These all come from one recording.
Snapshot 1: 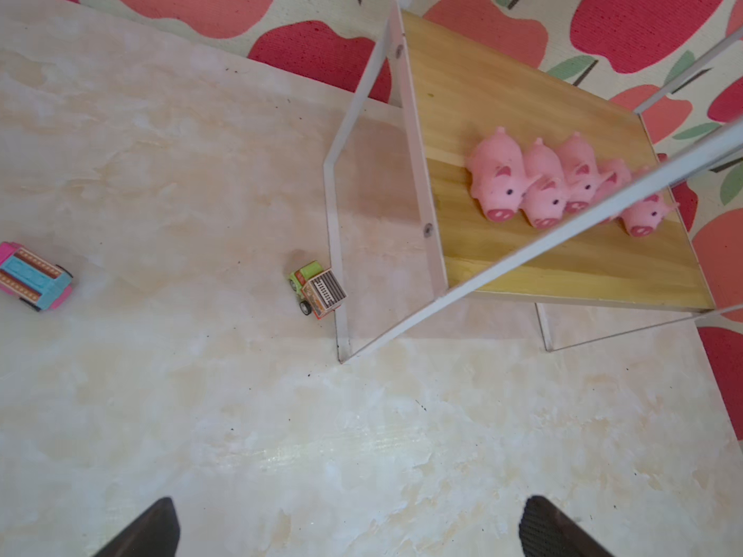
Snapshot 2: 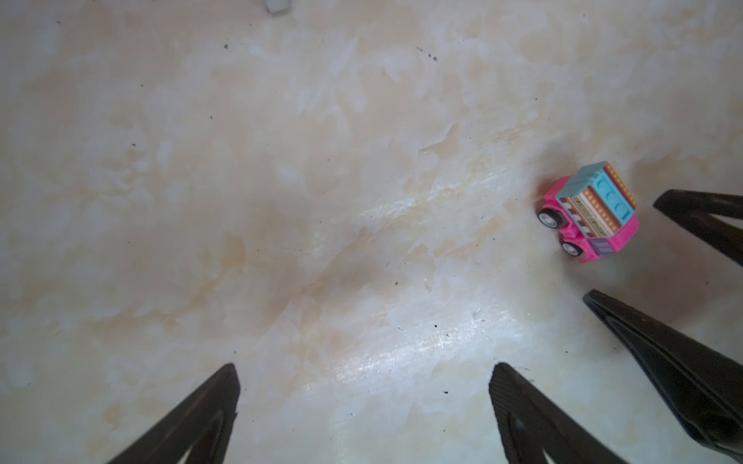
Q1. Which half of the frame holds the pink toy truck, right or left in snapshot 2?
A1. Right

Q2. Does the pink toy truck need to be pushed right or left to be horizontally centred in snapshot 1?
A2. Right

